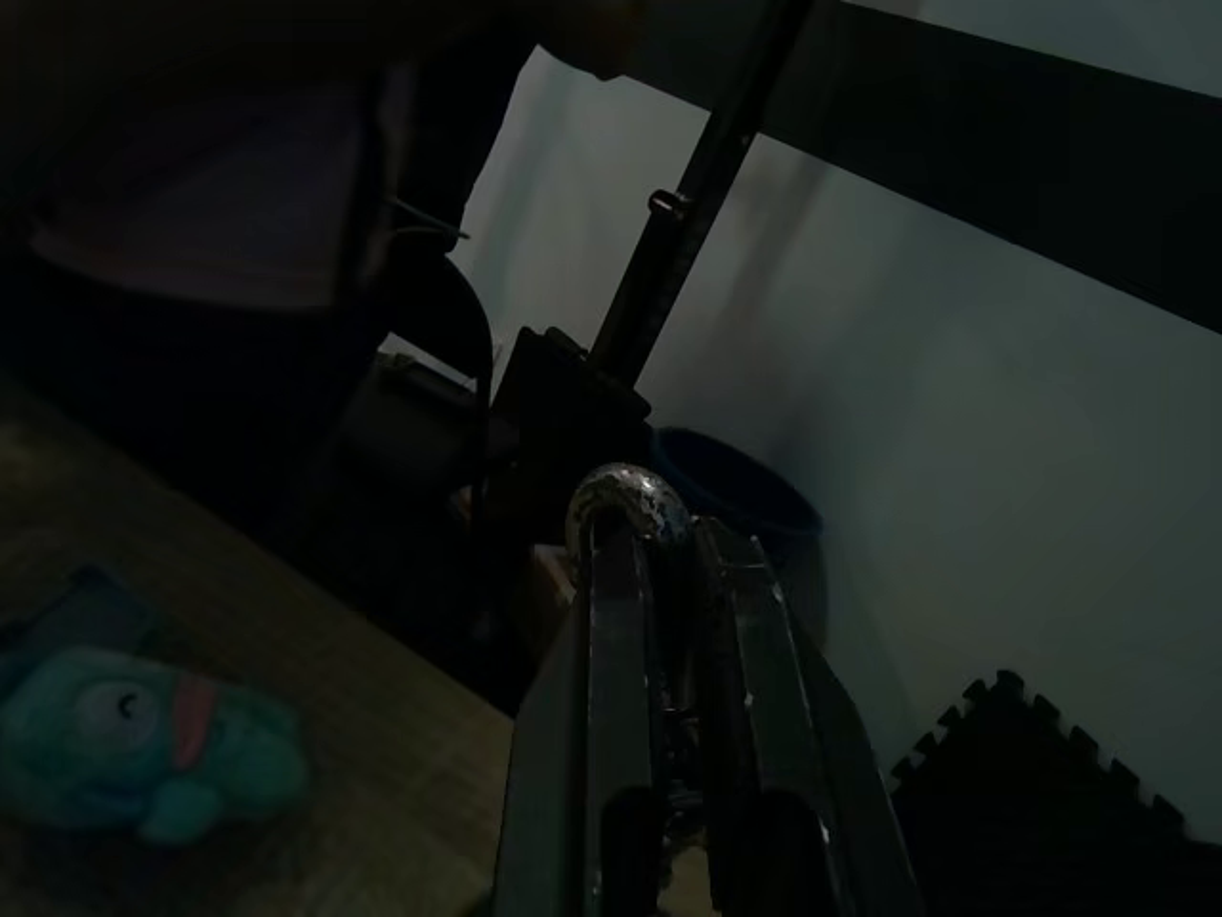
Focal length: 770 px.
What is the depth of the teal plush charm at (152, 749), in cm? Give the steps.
Real span ≈ 5.4 cm
Opposite edges: (139, 833), (166, 667)
Apparent span = sqrt((166 - 139)^2 + (833 - 667)^2) = 168 px
Distance = focal length * real span / apparent span = 770 * 5.4 / 168 = 24.8 cm
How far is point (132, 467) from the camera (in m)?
0.424
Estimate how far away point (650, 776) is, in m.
0.063
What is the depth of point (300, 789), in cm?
26.9
